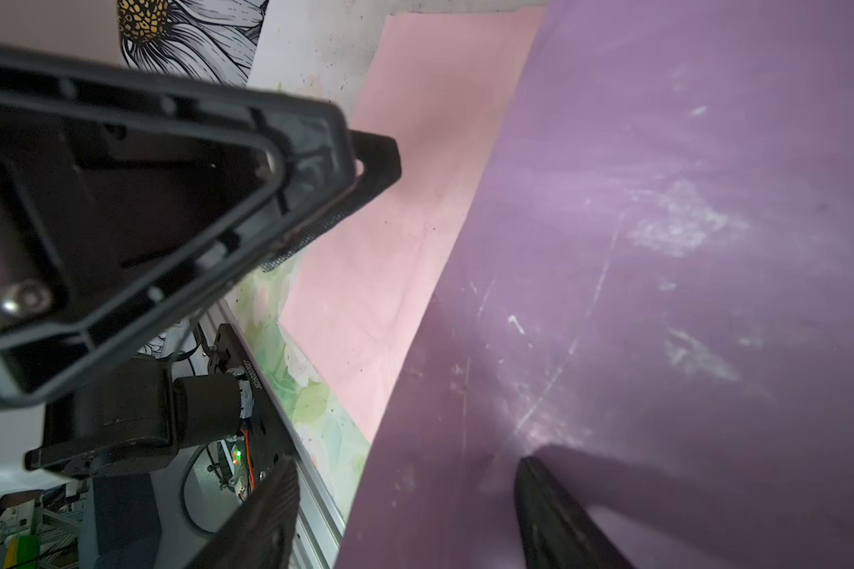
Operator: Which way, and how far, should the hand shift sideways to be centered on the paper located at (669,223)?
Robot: 5.0 centimetres right
